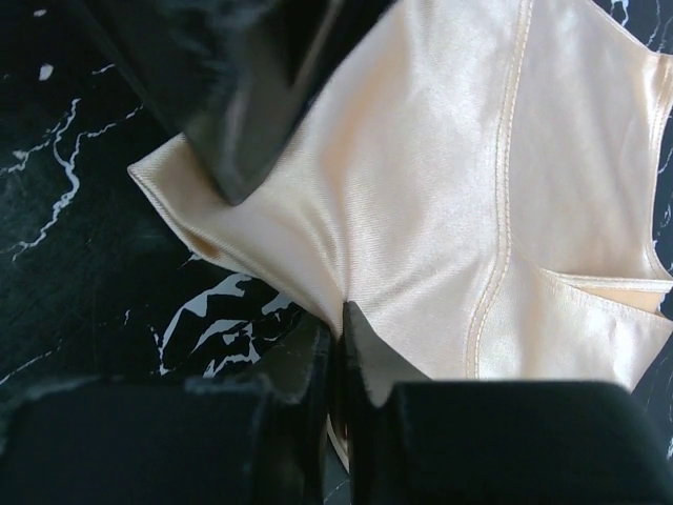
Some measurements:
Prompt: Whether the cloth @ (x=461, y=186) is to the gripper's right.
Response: yes

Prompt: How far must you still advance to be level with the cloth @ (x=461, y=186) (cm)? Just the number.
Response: 6.2

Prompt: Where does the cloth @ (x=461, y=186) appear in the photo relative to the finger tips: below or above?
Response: above

